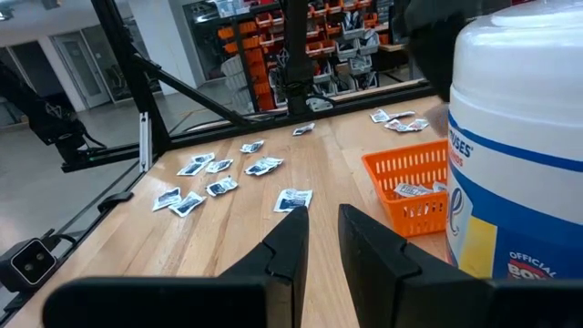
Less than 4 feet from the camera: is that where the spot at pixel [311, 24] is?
no
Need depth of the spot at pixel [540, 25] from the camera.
about 0.3 feet
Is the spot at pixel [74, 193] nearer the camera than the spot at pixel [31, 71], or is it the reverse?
the spot at pixel [74, 193]
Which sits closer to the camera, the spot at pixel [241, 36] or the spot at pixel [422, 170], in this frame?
the spot at pixel [422, 170]
